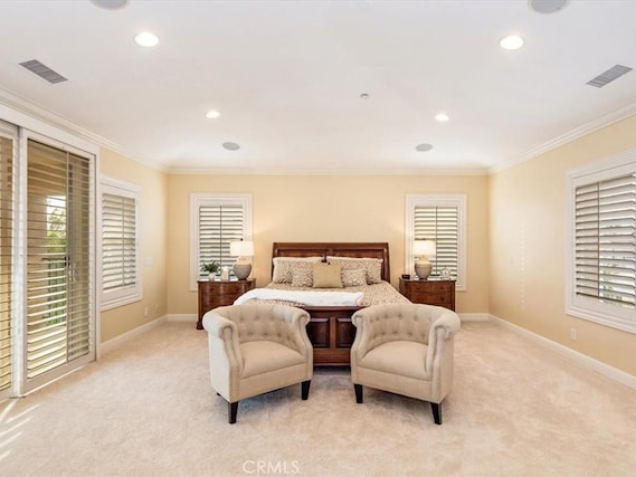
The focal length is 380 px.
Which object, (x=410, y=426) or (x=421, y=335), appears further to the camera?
(x=421, y=335)

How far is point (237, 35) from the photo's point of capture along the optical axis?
278 cm

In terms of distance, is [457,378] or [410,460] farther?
[457,378]

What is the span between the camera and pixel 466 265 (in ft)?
20.5

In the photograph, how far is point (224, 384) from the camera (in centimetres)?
294

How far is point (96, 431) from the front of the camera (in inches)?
110

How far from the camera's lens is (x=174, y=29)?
2706 mm

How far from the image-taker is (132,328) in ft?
17.5

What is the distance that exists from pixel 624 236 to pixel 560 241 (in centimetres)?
92

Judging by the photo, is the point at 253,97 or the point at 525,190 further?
the point at 525,190

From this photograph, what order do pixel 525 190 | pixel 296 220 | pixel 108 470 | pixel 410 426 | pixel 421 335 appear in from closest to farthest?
pixel 108 470, pixel 410 426, pixel 421 335, pixel 525 190, pixel 296 220

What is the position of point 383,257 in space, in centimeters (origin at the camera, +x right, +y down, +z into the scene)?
(108, 31, 614)

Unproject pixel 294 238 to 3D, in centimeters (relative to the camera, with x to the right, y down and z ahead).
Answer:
(-39, 0, 636)

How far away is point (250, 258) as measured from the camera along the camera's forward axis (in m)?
6.32

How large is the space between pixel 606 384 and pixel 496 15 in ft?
11.2

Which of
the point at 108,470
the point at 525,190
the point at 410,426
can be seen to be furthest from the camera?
the point at 525,190

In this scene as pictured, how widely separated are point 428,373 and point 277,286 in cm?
289

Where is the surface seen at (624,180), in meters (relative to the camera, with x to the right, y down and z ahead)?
(2.94, -0.56, 3.53)

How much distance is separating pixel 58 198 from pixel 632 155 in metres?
5.57

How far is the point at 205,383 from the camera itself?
144 inches

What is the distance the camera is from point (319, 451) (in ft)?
8.14

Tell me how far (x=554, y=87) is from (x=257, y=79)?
2.68 m

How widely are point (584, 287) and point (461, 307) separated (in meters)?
2.35
